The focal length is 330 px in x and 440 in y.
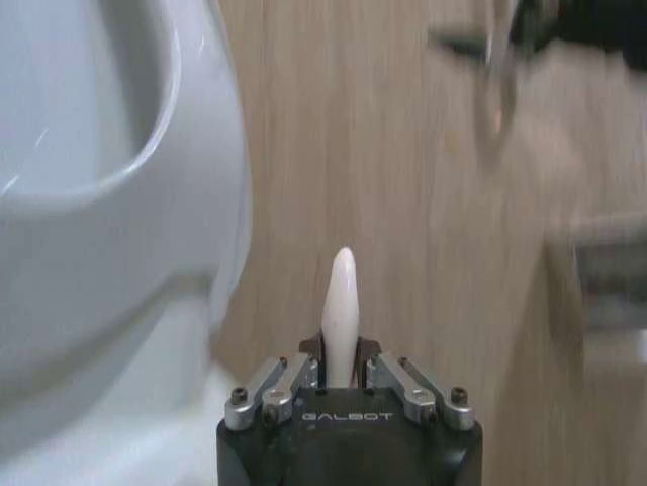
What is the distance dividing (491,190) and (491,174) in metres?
0.019

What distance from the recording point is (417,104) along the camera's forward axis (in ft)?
1.743

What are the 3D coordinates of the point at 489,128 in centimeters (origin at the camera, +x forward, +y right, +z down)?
(49.8, 25.9, -13.9)

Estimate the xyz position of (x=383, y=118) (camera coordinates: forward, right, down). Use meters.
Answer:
(0.545, 0.103, -0.162)

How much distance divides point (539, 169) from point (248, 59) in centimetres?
52.0

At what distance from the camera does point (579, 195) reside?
1.501ft

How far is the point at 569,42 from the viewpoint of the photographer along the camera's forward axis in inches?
11.02

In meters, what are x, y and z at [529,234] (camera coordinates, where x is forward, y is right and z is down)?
(0.472, 0.304, -0.016)

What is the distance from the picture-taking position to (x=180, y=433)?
0.227 m

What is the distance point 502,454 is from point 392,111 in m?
0.423

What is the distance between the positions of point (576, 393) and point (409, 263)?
0.261 m

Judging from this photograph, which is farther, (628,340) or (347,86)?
(347,86)

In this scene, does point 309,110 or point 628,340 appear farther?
point 309,110

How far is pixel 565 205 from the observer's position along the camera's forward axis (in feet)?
1.515

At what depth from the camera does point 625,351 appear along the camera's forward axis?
41.5 centimetres

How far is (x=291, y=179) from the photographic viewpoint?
0.582 meters

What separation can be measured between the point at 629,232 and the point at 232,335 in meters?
0.601

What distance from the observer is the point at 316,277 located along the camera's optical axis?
0.556 metres

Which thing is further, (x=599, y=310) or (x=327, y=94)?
(x=327, y=94)

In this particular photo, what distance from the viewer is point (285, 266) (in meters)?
0.573

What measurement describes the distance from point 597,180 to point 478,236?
6.64 inches
